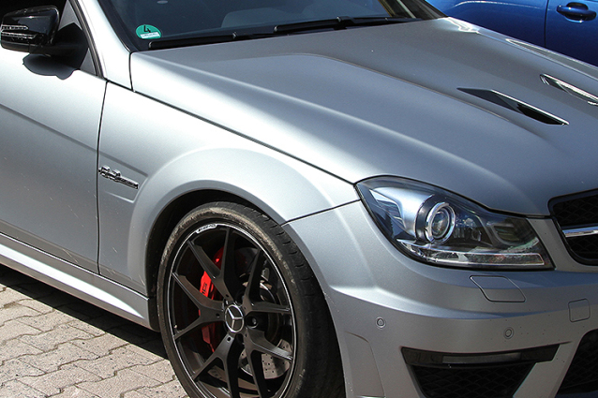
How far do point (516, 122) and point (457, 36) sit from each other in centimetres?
103

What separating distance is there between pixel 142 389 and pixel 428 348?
119cm

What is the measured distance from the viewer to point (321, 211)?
324 cm

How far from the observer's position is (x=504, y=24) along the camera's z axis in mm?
6701

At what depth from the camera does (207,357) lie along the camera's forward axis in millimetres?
3706

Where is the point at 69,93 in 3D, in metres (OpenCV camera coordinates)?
(-0.78, -0.36, 3.93)

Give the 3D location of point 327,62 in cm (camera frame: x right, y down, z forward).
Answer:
(10, -46, 393)

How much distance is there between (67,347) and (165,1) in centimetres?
131

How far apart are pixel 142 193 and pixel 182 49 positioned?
1.85ft

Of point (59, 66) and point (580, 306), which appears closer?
point (580, 306)

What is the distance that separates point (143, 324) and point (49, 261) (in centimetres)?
50

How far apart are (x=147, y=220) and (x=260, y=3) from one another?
3.60 ft

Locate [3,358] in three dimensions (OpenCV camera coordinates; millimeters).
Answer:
(-1053, 566, 4140)

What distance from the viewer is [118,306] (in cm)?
393

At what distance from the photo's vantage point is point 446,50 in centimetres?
429

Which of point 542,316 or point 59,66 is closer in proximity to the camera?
point 542,316

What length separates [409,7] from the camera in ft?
15.9

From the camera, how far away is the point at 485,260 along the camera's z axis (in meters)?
3.20

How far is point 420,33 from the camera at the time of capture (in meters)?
4.49

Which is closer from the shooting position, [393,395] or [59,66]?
[393,395]

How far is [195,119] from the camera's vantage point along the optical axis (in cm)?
359
